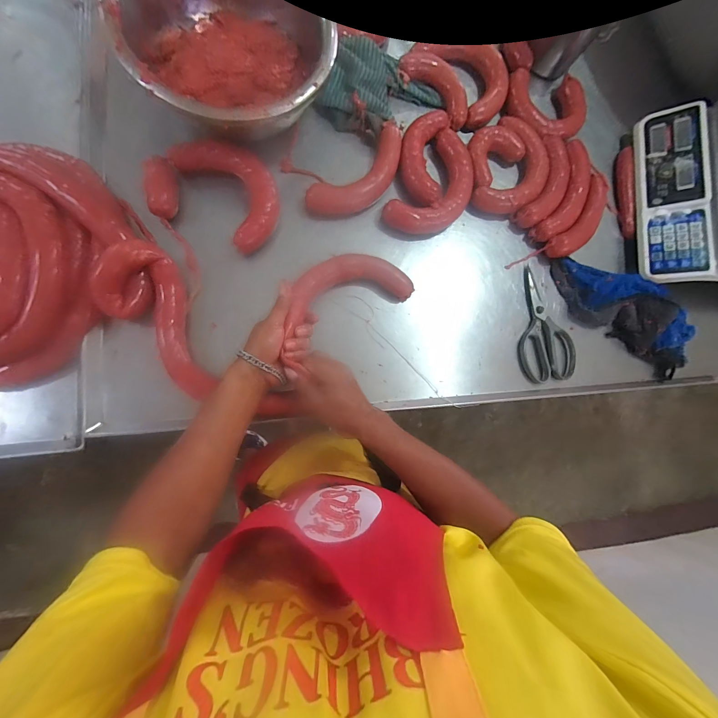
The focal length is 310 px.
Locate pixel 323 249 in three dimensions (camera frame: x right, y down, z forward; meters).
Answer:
(-0.060, -0.186, 0.531)

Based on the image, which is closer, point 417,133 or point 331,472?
point 331,472

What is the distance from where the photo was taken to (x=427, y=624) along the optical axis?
0.185 m

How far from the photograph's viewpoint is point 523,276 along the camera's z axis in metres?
0.551

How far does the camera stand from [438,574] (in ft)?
0.740

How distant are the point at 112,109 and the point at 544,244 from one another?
716 millimetres

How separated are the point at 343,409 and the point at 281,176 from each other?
0.389 meters

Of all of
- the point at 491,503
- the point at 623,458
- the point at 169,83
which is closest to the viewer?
the point at 491,503

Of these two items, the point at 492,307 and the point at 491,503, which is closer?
the point at 491,503

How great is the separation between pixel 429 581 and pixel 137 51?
2.382ft

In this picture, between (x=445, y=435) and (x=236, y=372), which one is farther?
(x=445, y=435)

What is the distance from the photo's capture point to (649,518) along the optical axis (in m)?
1.347

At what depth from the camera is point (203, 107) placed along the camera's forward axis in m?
0.404

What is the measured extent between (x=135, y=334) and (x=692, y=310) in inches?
42.00

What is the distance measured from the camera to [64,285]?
40.9 centimetres

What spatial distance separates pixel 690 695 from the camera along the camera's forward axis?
16.7 centimetres

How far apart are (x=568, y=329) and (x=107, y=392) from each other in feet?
2.407

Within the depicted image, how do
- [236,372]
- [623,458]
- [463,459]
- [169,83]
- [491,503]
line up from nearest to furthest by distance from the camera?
[491,503] < [236,372] < [169,83] < [463,459] < [623,458]

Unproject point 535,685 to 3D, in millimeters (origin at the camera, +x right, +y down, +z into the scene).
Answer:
(91, 167, 161)

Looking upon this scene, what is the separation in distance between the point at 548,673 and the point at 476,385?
38.6cm

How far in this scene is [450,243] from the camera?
1.786 feet

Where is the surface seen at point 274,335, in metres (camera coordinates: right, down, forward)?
(-0.110, -0.031, 0.408)

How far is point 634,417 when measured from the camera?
147.2 centimetres
